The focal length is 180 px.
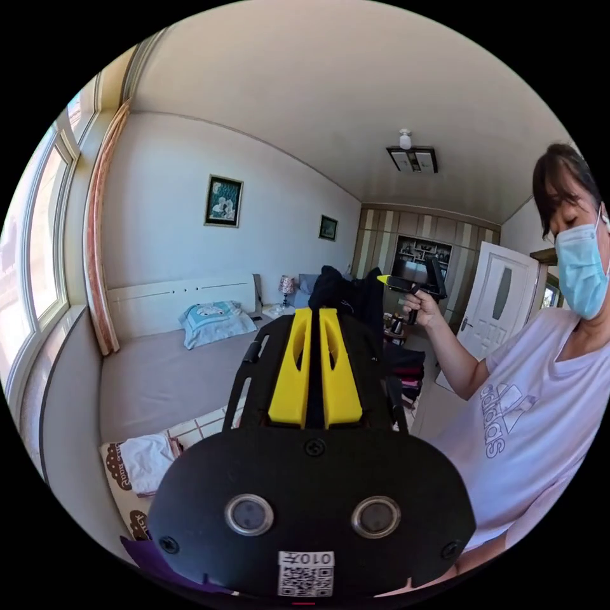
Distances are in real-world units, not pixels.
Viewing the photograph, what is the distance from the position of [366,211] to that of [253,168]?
3.433 metres

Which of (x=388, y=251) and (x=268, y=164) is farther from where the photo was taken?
(x=388, y=251)

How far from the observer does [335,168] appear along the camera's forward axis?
2.662 m

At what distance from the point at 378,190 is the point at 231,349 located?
4.200 meters

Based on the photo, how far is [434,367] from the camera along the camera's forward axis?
2.864 m

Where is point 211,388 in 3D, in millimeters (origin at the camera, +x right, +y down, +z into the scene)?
(-737, 594, 1181)

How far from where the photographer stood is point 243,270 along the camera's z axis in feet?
8.185

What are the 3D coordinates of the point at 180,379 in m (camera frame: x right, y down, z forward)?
(-1.033, 0.554, 1.181)

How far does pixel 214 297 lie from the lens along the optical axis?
2.183 metres

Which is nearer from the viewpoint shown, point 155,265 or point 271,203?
point 155,265

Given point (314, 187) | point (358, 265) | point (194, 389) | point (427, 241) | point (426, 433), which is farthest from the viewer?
point (358, 265)

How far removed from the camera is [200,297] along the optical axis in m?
2.041

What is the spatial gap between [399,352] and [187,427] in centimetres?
160.8

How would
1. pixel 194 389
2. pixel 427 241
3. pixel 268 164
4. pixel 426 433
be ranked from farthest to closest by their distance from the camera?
pixel 427 241, pixel 268 164, pixel 426 433, pixel 194 389

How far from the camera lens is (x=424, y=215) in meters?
3.589

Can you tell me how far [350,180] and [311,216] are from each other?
121.2 centimetres

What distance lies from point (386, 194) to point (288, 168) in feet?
7.789

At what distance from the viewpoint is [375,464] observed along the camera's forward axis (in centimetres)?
4.1

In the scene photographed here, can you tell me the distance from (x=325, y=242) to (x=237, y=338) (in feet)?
9.256

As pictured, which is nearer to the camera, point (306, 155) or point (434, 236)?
point (306, 155)

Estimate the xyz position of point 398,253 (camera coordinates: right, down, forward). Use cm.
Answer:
(249.3, -158.3, 438.5)

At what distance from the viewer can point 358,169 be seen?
2552mm

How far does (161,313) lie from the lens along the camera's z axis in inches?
66.01
